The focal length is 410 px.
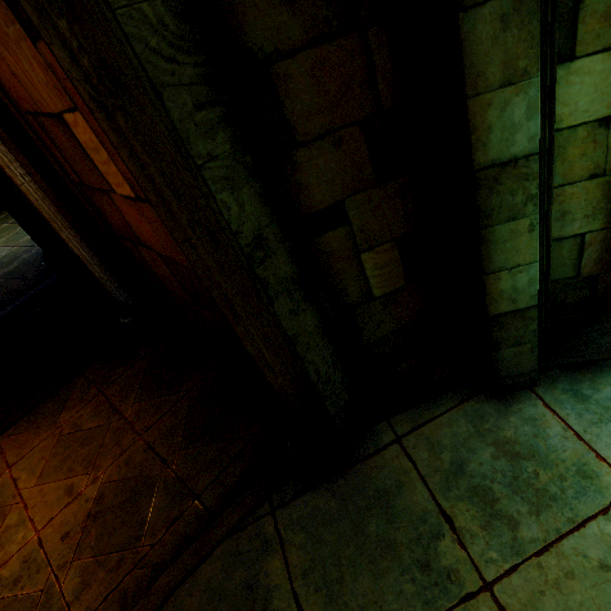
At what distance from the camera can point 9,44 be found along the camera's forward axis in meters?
3.22

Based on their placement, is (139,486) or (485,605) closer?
(485,605)

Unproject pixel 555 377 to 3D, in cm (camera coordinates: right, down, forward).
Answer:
(205, 58, 318)

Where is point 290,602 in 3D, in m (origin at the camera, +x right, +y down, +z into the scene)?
(-0.08, 1.94, 2.79)

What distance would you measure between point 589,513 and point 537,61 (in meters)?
2.63

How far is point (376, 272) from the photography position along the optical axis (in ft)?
9.34

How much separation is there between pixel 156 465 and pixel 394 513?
2369 mm

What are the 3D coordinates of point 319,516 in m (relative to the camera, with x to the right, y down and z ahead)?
(0.13, 1.56, 3.12)

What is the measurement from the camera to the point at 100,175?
3.89 m

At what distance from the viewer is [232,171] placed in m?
2.09

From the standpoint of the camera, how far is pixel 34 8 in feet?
5.19

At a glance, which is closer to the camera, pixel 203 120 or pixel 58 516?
pixel 203 120

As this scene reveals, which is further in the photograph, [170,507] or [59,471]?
[59,471]

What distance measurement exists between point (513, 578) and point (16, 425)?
18.3 ft

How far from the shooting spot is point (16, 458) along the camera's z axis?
4938mm

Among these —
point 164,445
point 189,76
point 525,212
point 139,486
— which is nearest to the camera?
point 189,76

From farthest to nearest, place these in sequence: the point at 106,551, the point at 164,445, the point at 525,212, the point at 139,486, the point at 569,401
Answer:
the point at 164,445 > the point at 139,486 > the point at 106,551 > the point at 569,401 > the point at 525,212

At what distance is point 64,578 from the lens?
143 inches

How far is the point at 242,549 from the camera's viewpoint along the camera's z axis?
316 cm

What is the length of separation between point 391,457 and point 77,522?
2.90m

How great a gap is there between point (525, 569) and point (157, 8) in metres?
3.45

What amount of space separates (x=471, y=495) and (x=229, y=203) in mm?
2496

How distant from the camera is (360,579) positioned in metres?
2.72
